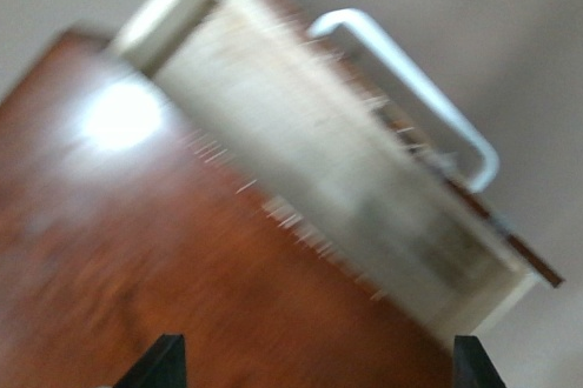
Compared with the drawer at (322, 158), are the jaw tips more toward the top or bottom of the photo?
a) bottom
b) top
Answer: a
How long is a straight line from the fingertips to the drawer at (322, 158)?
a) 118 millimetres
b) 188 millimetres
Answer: b
